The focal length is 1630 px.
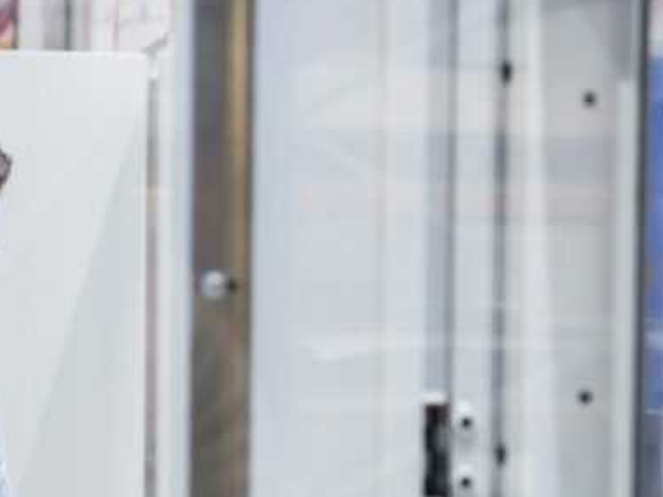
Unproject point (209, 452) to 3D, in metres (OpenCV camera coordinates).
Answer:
(-0.18, 0.30, 2.37)

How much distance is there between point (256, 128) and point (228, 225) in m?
0.15

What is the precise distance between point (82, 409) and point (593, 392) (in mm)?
787

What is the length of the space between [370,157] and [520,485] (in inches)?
21.7

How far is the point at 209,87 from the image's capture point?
2365 millimetres

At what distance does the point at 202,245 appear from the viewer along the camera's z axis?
7.74 ft

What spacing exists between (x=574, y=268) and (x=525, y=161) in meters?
0.18

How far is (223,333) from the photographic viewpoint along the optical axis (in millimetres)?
2368

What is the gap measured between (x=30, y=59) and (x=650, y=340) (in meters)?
1.06

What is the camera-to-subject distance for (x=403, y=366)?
2.46m

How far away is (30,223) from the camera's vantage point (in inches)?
90.9

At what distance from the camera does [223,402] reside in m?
2.37

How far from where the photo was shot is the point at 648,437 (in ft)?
8.51

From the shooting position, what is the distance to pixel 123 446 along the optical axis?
2385mm

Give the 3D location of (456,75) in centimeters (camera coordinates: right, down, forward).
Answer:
(19, -26, 250)

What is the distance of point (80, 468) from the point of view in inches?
92.8

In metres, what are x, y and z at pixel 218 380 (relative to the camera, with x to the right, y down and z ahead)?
(-0.16, 0.19, 2.37)

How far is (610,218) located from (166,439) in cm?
76
